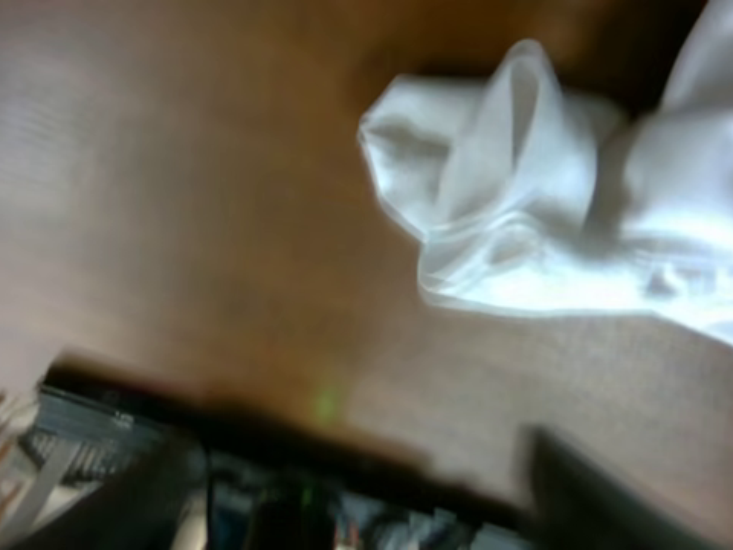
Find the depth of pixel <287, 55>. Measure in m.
Somewhere near 0.199 m.
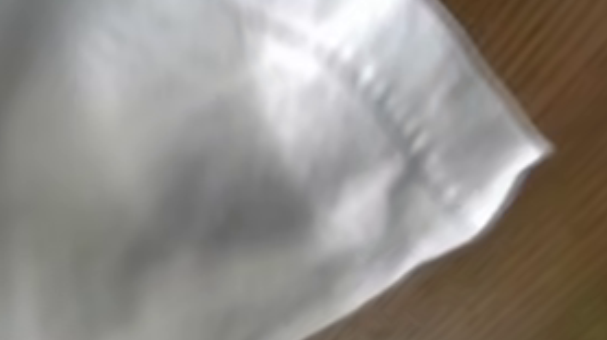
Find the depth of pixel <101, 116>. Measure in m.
Somewhere near 0.146 m.
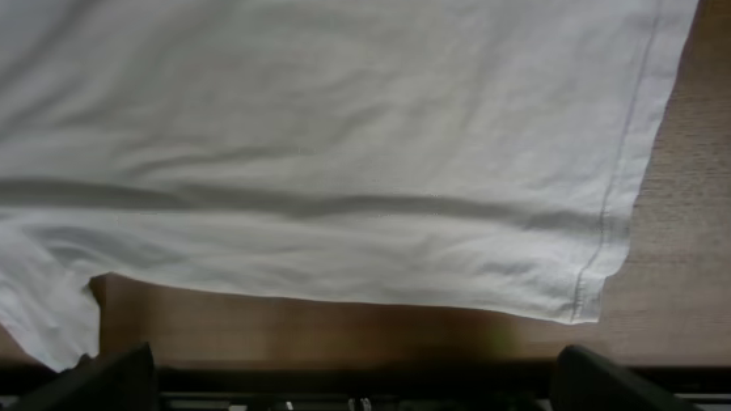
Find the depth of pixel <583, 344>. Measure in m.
Somewhere near 0.368 m.
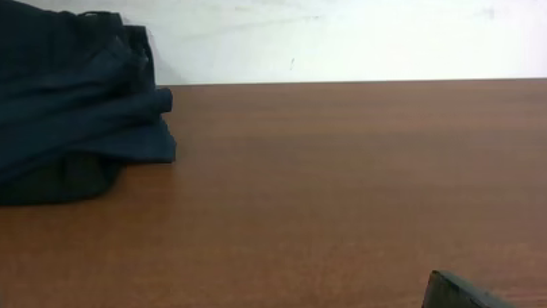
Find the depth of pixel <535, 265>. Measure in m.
Somewhere near 0.361 m.
